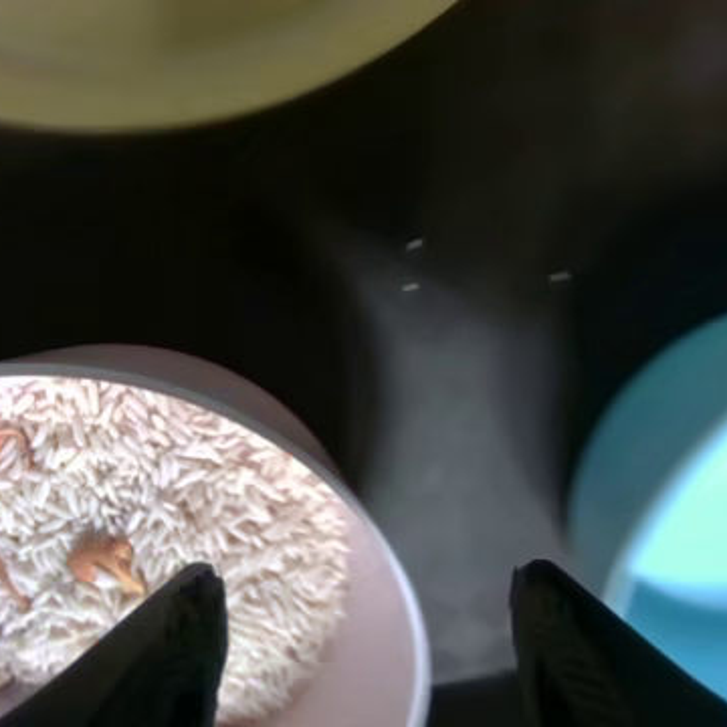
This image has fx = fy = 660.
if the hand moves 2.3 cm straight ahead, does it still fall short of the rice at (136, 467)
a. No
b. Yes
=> b.
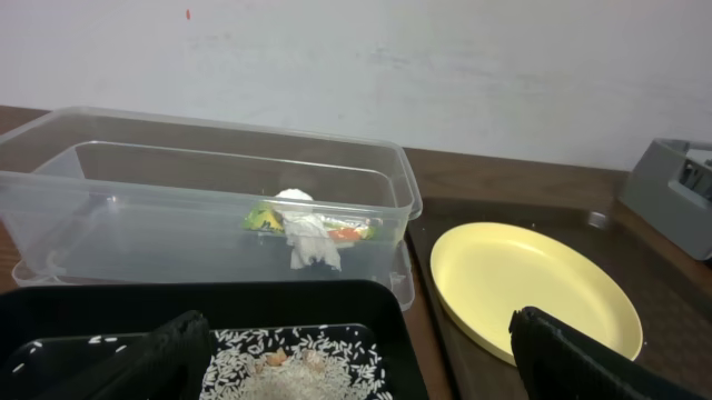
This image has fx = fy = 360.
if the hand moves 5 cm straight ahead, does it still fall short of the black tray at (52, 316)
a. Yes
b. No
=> a.
